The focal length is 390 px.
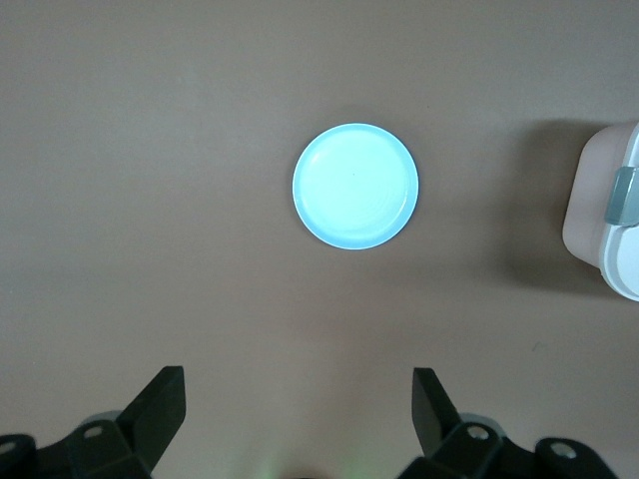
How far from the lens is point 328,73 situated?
1.836ft

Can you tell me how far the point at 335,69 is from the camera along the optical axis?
0.558 meters

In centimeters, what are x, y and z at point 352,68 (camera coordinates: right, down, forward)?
(4.4, -25.4, 55.7)

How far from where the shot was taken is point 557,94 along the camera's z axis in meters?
0.550

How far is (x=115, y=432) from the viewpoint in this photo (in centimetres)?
10.5

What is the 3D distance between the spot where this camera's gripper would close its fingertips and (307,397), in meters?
0.541

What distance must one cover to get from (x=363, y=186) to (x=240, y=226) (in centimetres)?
20.3

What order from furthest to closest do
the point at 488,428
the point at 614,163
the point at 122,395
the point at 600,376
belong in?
the point at 122,395 > the point at 600,376 > the point at 614,163 > the point at 488,428

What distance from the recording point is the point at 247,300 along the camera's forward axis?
0.636 meters

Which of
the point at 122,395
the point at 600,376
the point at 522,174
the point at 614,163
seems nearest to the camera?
the point at 614,163

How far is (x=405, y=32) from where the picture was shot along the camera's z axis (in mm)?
544

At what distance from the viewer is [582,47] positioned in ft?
1.761

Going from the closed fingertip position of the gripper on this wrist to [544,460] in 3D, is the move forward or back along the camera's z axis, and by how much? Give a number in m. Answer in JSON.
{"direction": "back", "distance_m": 0.070}

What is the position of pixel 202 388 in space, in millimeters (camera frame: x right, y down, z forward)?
(-210, 253, 672)

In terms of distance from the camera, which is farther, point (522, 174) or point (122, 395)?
point (122, 395)

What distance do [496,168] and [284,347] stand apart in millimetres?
440

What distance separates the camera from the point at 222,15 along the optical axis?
0.551 metres

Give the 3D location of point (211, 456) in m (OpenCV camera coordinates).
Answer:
(-0.203, 0.387, 0.699)

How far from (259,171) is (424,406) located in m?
0.507

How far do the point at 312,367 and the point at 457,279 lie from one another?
0.921 feet

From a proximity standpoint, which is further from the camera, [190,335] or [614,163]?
[190,335]

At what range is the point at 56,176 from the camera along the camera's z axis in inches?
24.02

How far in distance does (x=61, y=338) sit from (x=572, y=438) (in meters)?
0.897

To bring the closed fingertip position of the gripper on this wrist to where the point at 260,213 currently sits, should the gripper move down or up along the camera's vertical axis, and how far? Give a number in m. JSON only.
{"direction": "up", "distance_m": 0.110}

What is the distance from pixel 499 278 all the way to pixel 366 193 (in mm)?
251

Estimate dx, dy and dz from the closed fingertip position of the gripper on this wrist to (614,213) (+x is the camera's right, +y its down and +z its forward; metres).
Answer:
(0.339, -0.097, 0.267)
